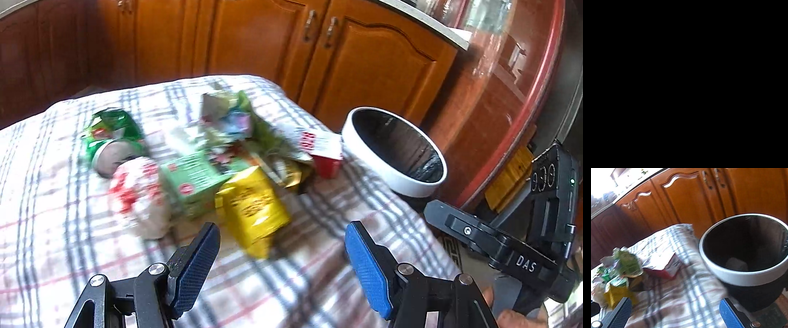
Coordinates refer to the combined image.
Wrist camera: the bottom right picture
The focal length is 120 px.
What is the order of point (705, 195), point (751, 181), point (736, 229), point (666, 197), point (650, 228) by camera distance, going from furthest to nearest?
point (650, 228) > point (666, 197) > point (705, 195) > point (751, 181) > point (736, 229)

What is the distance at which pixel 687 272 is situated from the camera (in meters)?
0.228

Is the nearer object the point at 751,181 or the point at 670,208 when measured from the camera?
the point at 751,181

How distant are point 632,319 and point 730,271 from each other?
0.604ft

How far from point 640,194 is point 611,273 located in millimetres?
916

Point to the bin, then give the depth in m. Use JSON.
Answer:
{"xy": [749, 275], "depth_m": 0.159}

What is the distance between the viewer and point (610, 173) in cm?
136.9

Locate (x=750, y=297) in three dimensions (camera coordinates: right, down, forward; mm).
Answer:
(108, 80, 183)

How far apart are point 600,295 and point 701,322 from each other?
243mm

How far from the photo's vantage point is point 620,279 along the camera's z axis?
0.255m

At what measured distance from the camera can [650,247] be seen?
0.388m

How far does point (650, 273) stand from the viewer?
262 millimetres

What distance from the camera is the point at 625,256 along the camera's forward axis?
0.835 ft

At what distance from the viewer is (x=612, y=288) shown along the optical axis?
193 millimetres

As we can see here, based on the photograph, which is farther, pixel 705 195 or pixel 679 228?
pixel 705 195

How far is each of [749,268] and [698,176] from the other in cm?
54.6

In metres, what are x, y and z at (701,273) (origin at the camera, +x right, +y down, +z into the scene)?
(0.021, 0.043, 0.213)

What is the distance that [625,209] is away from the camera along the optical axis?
125.3 cm
